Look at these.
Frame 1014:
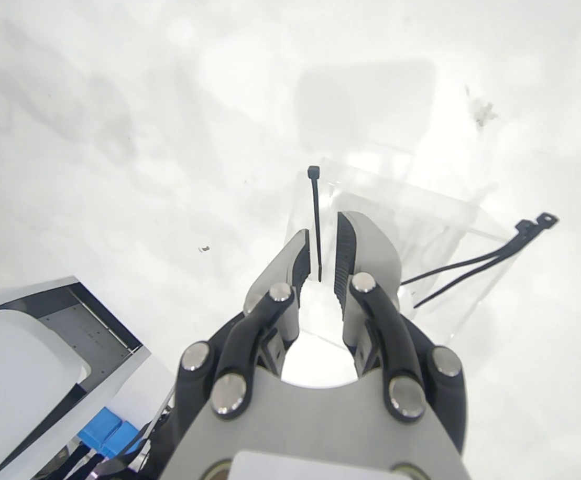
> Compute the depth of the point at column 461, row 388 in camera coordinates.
around 6.1 centimeters
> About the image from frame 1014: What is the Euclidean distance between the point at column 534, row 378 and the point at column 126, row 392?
around 346.9 centimeters
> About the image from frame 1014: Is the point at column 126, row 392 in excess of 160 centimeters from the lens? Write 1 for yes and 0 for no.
1
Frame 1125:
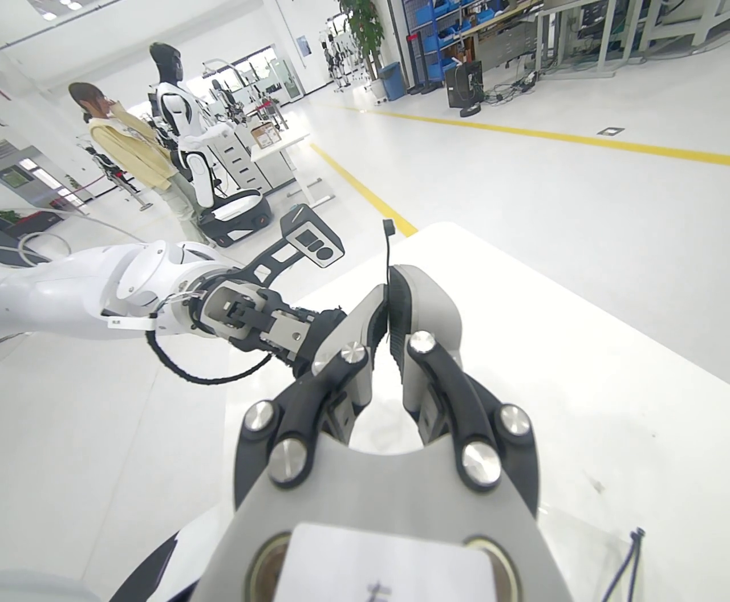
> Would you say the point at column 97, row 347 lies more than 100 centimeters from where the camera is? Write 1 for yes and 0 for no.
1
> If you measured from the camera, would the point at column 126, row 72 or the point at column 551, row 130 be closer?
the point at column 551, row 130
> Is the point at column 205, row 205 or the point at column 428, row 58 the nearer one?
the point at column 205, row 205
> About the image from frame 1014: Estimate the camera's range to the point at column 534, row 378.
around 13.5 centimeters
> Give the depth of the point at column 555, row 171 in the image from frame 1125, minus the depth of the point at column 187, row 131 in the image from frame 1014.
158.4 centimeters
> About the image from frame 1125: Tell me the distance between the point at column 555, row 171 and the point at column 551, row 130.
around 66.9 centimeters
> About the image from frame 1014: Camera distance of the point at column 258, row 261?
around 18.9 centimeters
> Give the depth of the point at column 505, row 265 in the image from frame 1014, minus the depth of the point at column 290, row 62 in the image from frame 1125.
-507.1 centimeters
